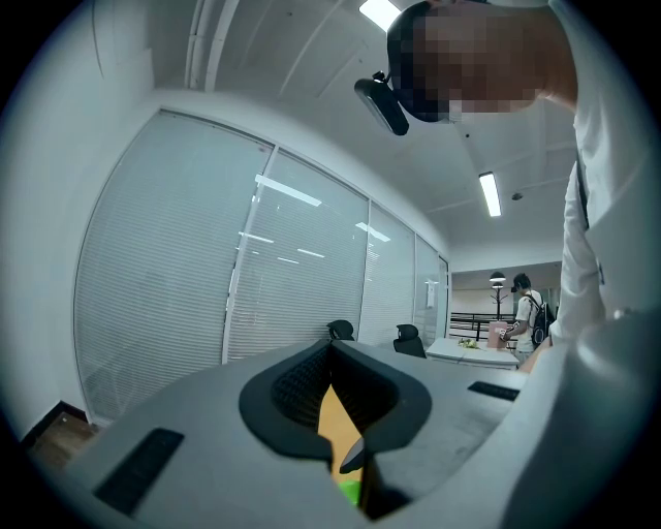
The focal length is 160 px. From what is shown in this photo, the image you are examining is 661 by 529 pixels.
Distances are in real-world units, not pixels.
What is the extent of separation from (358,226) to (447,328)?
3553 millimetres

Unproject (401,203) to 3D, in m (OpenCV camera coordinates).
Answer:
(1.048, -0.903, 2.093)

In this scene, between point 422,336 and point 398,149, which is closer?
point 398,149

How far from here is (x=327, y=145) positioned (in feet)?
4.543

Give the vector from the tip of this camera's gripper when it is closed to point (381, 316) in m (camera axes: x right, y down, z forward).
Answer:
(0.554, 0.517, 1.494)

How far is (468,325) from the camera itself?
129.04 inches

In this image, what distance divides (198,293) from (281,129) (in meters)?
1.445

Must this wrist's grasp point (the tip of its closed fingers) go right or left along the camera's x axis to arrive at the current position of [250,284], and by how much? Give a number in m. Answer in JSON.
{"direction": "left", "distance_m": 0.508}

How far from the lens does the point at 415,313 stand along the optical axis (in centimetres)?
207.5

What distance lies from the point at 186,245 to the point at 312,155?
4.078ft

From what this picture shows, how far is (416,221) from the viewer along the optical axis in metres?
2.347

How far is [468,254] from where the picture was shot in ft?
10.048

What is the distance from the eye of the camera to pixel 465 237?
3132 millimetres

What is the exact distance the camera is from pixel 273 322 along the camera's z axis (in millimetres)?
975

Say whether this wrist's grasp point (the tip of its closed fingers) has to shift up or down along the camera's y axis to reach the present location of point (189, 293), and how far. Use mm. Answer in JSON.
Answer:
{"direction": "down", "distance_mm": 116}

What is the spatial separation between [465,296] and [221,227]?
224.56 inches

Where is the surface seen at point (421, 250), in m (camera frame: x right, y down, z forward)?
(1.511, -0.227, 2.344)

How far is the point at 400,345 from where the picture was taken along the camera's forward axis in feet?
4.533

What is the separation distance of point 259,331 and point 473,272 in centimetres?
451.8

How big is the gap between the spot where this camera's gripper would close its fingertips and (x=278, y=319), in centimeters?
100.9

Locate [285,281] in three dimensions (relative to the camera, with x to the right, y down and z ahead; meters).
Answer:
(-0.306, 0.119, 1.050)

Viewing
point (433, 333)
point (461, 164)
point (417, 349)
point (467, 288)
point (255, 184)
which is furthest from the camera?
point (467, 288)

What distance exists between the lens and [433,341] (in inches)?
99.03

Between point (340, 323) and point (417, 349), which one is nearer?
point (340, 323)

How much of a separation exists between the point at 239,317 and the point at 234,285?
20.1 centimetres

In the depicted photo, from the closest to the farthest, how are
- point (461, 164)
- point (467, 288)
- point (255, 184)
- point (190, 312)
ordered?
point (190, 312) → point (255, 184) → point (461, 164) → point (467, 288)

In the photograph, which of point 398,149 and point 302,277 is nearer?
point 302,277
